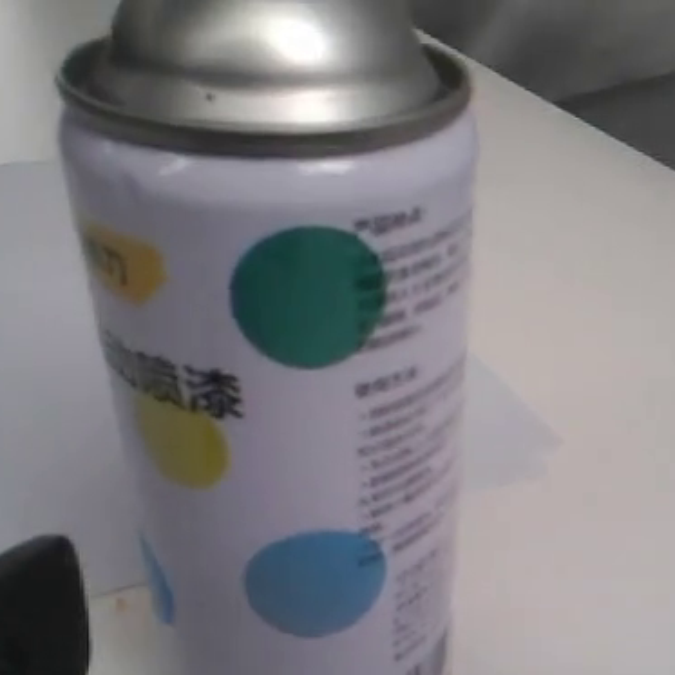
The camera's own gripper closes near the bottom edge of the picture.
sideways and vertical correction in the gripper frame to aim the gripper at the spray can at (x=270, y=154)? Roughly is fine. Move 2 centimetres left and 6 centimetres up.
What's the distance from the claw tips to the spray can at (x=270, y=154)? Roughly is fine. That's about 7 centimetres.
